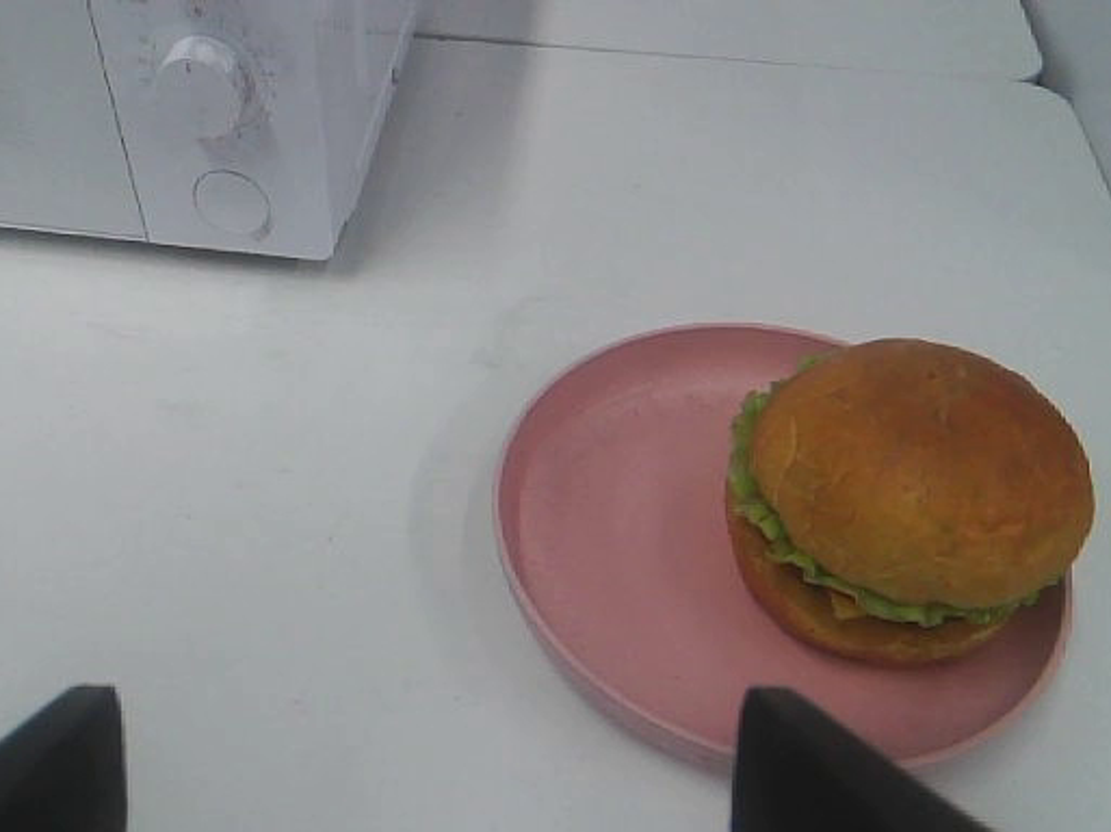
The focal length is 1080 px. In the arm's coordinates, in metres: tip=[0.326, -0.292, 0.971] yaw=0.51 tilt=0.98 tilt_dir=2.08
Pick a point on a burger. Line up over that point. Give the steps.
Burger: at (910, 497)
Going straight down, the gripper lands: below the image
Offset right in the image ≈ 0.152 m
Offset up in the image ≈ 0.143 m
Image right, in the arm's axes = (cos(yaw), sin(yaw)) = (cos(0.51), sin(0.51)) = (0.873, 0.488)
Image up, in the arm's axes = (-sin(yaw), cos(yaw)) = (-0.488, 0.873)
Move = offset right × image right + offset up × image up = 0.152 × (0.873, 0.488) + 0.143 × (-0.488, 0.873) = (0.063, 0.199) m
Goal = tip + move = (0.326, -0.292) + (0.063, 0.199) = (0.389, -0.093) m
Distance to move = √(0.063² + 0.199²) = 0.209 m
Lined up before the move (within 0.02 m)? 0.209 ≥ 0.02, so no
